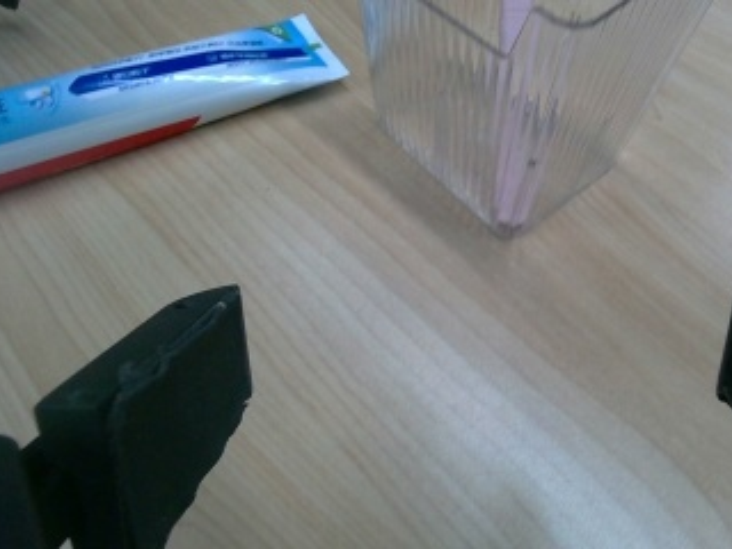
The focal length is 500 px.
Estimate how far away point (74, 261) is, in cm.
20.7
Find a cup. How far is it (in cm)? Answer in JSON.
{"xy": [515, 104], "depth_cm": 16.0}
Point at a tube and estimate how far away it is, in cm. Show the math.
Location: (126, 104)
Opposite edges: (127, 58), (152, 141)
Size in the image = sqrt((152 - 127)**2 + (141 - 58)**2) = 87 px
Real size ~ 3.8 cm
Depth = focal length * real size / size in the image = 500 * 3.8 / 87 = 21.8 cm
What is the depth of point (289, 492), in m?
0.165
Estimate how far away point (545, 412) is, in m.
0.182
